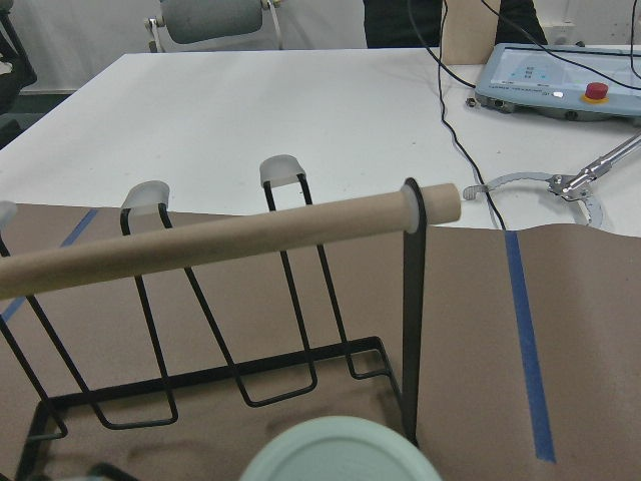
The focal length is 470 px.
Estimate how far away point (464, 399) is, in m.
0.291
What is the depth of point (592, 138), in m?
0.675
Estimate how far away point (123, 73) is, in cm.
104.1
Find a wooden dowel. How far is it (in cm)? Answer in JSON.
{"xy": [231, 242], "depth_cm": 15.3}
